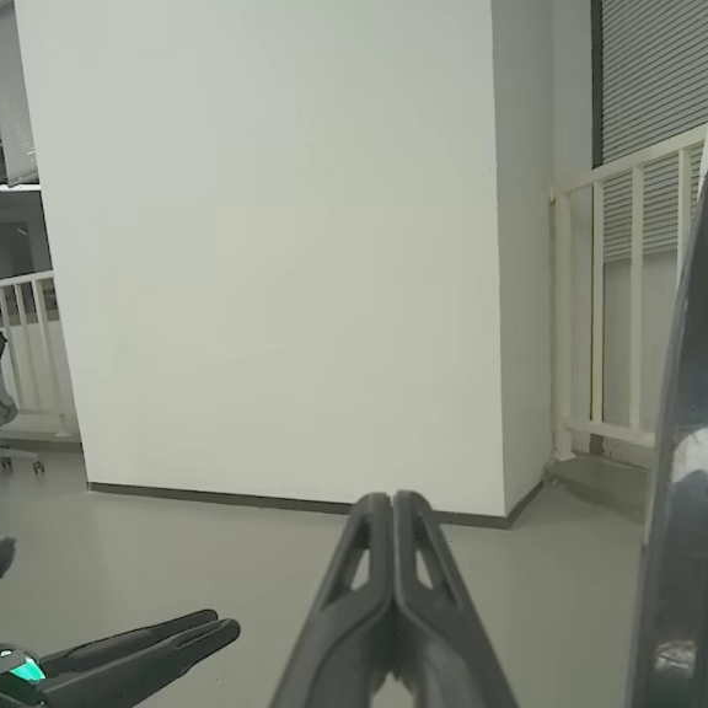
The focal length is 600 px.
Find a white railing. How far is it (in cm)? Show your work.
Position in the image: (611, 248)
Edge pixels: (596, 436), (629, 155)
Size in pixels = √((629 − 596)² + (436 − 155)²) = 283 px
True size ≈ 74.5 cm
Distance = focal length × true size / size in pixels = 600 × 74.5 / 283 = 158.0 cm
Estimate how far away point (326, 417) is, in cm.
168.9
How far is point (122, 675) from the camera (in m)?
0.256
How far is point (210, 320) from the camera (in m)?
1.795
